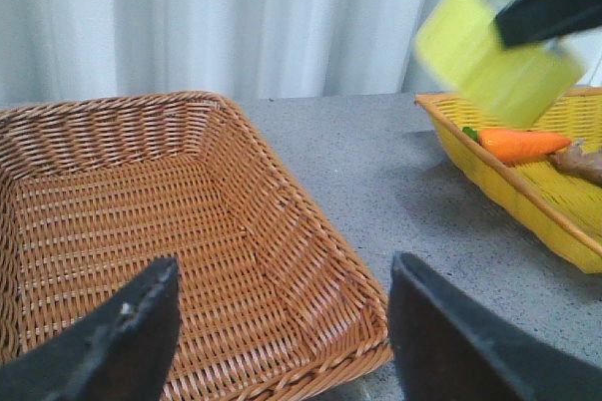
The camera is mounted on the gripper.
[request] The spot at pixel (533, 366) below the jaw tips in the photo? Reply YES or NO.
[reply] YES
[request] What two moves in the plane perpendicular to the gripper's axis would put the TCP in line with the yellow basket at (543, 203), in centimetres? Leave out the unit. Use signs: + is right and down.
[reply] (22.0, 9.6)
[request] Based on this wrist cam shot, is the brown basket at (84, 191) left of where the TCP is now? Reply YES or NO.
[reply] YES
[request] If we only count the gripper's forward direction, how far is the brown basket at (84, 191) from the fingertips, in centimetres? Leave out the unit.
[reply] 30.1
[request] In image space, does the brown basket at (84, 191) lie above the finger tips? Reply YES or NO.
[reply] YES
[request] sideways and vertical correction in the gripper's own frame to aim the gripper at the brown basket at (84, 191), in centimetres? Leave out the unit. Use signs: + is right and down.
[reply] (-16.8, 9.2)
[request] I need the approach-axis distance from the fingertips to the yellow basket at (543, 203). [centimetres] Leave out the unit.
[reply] 27.7
